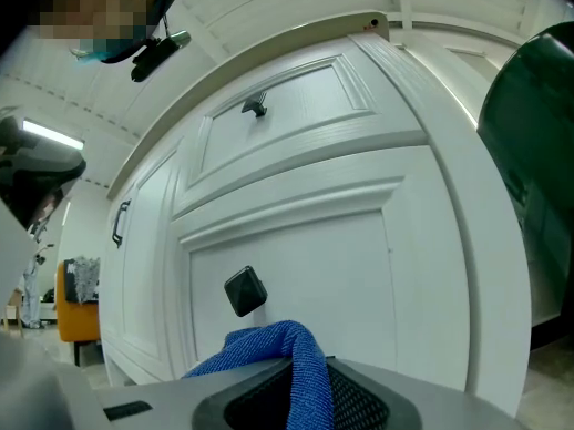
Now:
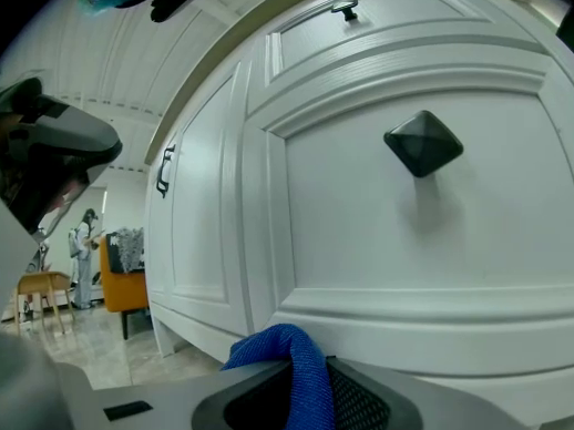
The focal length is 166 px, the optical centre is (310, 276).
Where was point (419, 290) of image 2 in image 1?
hidden
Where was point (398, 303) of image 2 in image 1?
hidden
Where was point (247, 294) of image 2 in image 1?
[171, 358]
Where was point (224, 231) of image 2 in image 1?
[156, 309]
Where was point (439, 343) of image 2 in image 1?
hidden
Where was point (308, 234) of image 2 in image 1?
[200, 328]
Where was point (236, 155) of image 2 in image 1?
[164, 250]
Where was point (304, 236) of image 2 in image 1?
[198, 329]
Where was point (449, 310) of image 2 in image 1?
hidden
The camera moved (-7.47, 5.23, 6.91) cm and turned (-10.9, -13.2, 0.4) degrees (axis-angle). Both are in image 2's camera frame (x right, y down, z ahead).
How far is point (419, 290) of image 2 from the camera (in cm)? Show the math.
In image 1: hidden, so can't triangulate
Depth ≈ 8.2 cm
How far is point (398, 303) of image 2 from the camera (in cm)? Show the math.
In image 1: hidden, so can't triangulate
Depth ≈ 8.5 cm
